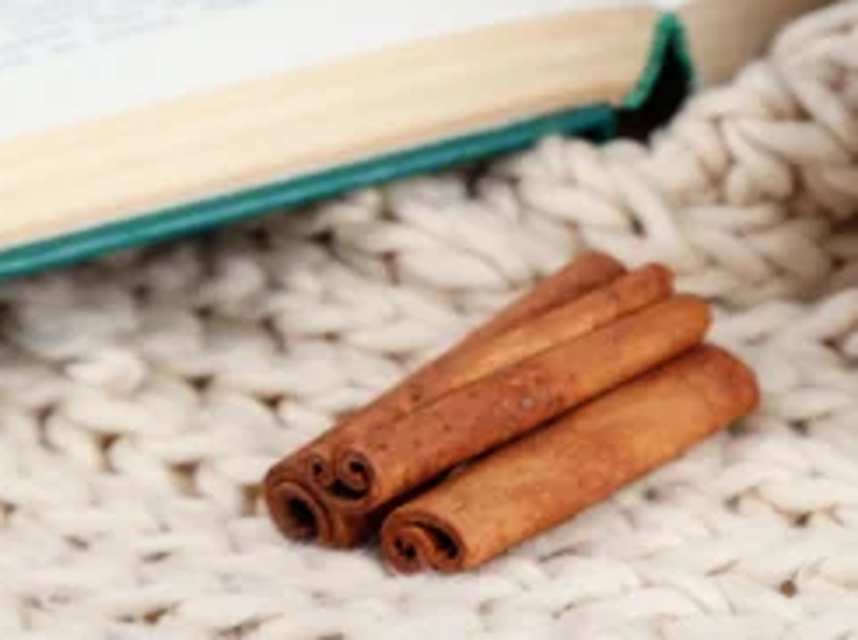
To fit around the cinnamon stick at (569, 463), the fingers should spread 11 mm.
The bundle of cinnamon sticks has a depth from the camera of 520 mm.
Straight-line distance, the cinnamon stick at (569, 463) to the bundle of cinnamon sticks at (516, 424): 9 mm.
